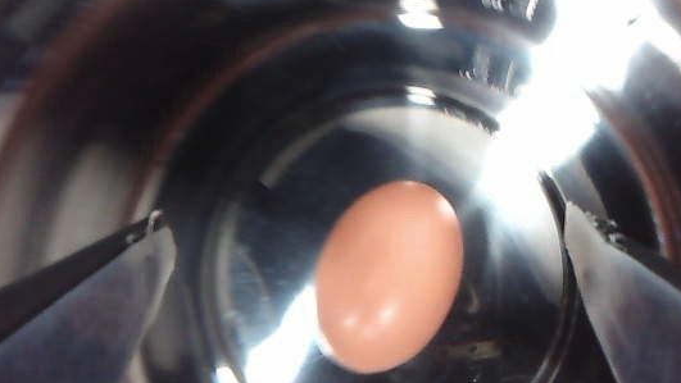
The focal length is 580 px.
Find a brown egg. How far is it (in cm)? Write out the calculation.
Pixel: (387, 269)
Edges: (389, 183), (389, 368)
Size in the image = 368 − 183 = 185 px
True size ≈ 5.5 cm
Depth = focal length × true size ÷ size in the image = 580 × 5.5 ÷ 185 = 17.2 cm
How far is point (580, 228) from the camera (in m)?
0.128
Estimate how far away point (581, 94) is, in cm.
20.0
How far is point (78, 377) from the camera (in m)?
0.095
